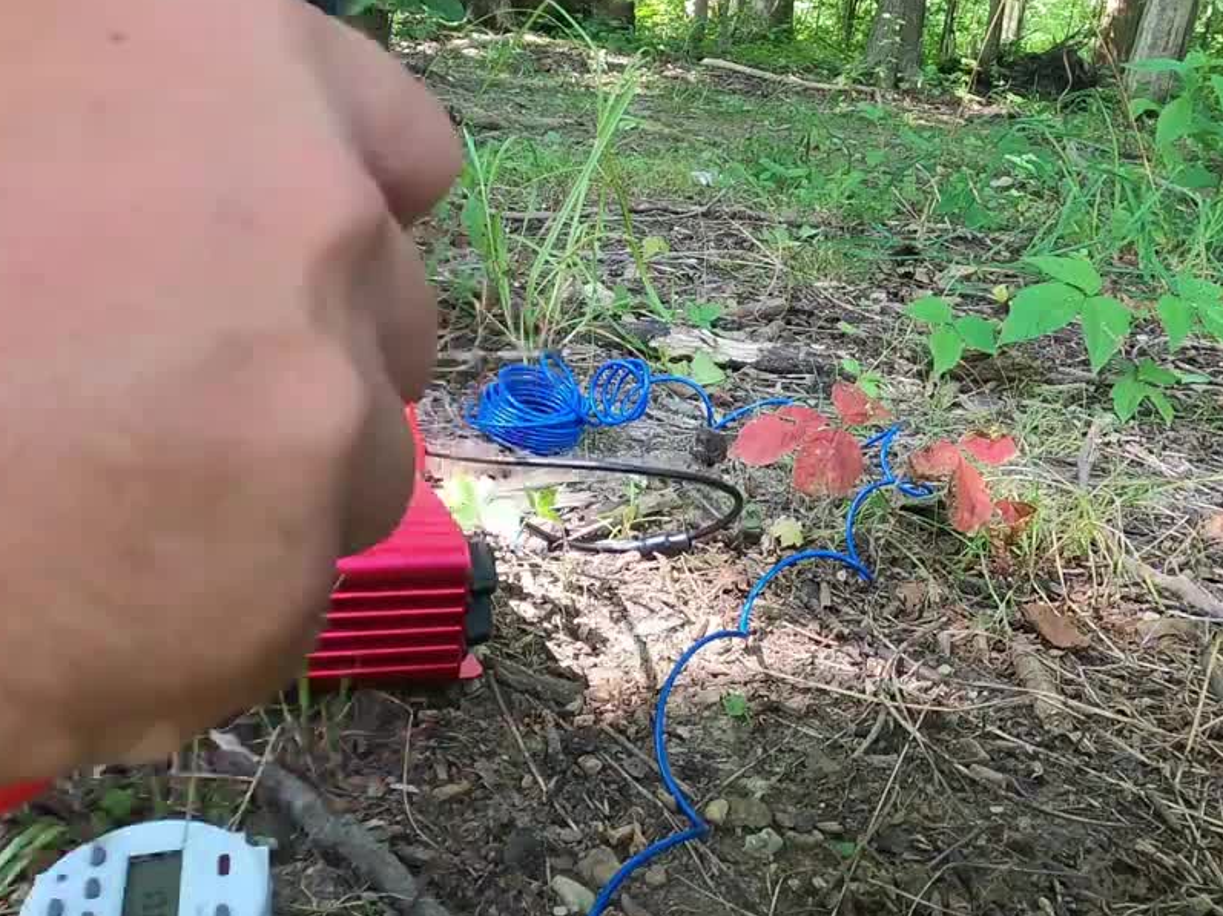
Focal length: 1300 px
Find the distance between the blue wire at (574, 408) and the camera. I'd estimate 0.601 m.
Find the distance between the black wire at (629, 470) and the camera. I'd estimate 0.557 m.
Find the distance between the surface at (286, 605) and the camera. I'd estimate 0.175 m.
